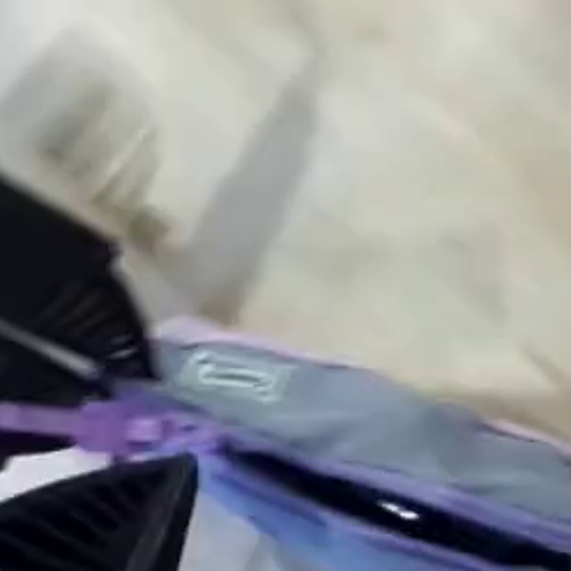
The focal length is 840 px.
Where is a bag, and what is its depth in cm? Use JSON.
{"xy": [406, 493], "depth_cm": 28.6}
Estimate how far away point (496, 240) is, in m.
0.386
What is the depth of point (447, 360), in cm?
38.8
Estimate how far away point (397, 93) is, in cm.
38.9
